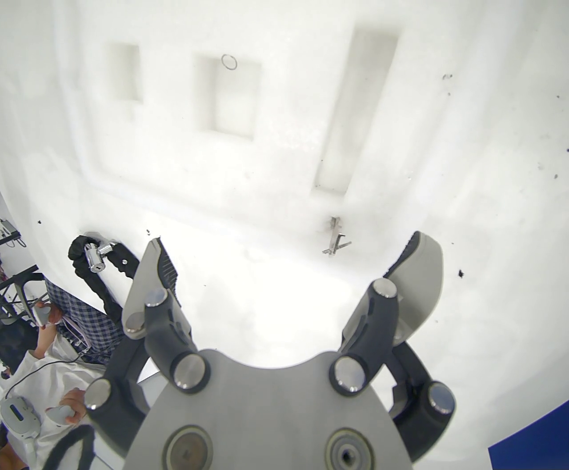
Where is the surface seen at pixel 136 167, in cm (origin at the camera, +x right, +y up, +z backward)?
(-13.4, 5.5, -19.8)

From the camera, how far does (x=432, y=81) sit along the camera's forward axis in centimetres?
10.6

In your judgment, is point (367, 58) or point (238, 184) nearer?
point (367, 58)

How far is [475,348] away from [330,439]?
9.98 inches

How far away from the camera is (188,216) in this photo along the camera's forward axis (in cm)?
21.1

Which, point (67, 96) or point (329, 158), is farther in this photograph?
point (67, 96)

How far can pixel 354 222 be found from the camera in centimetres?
15.4

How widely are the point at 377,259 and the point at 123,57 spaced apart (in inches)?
10.74

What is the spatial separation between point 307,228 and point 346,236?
30mm

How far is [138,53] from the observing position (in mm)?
154

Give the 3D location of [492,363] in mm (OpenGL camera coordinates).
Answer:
(226, -145, -196)

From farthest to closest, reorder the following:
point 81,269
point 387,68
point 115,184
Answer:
point 81,269
point 115,184
point 387,68

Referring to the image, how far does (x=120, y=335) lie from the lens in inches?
26.69

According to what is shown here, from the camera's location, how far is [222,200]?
18.4cm

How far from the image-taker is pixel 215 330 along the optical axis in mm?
341

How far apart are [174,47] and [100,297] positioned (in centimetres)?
46.3

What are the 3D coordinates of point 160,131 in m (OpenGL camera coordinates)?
(-0.099, 0.079, -0.176)

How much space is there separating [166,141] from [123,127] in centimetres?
4.8

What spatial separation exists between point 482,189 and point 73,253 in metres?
0.540

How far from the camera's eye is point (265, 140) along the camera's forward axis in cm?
15.1

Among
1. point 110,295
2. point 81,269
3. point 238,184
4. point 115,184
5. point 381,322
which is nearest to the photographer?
point 381,322

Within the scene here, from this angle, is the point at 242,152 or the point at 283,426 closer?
the point at 283,426

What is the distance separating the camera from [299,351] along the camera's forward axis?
0.291 meters
